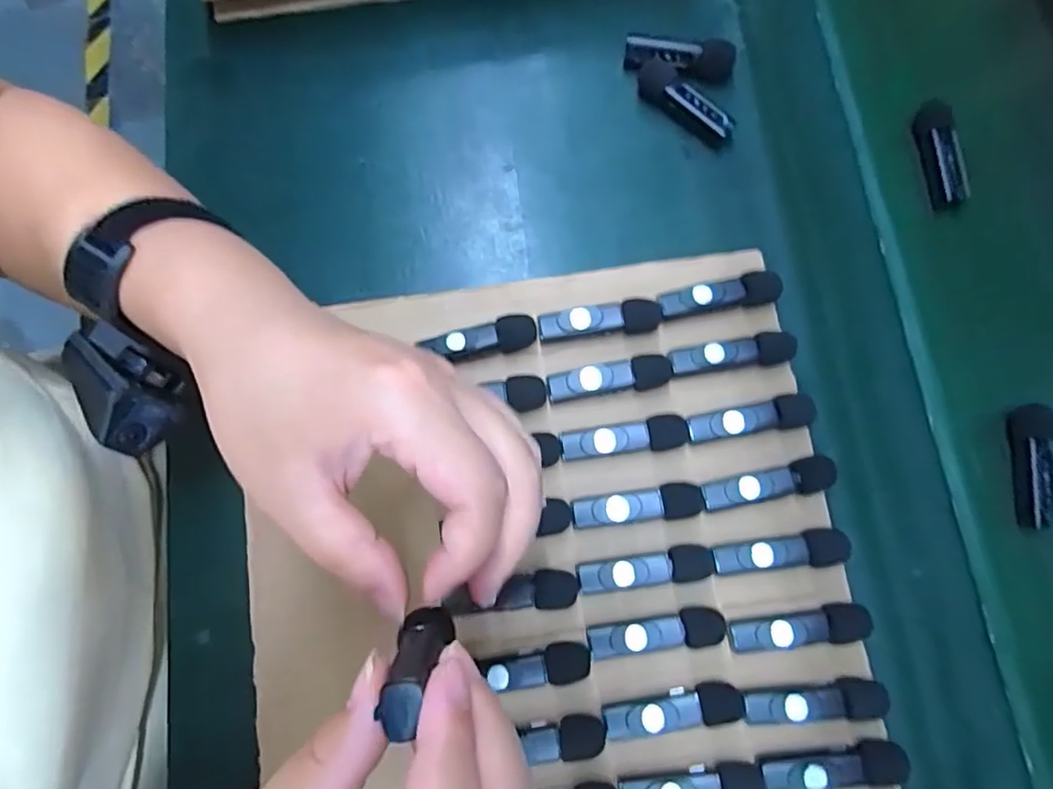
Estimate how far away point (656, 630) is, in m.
0.282
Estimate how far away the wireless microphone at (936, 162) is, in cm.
35.8
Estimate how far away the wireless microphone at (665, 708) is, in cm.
28.0
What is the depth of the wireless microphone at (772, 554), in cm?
29.4
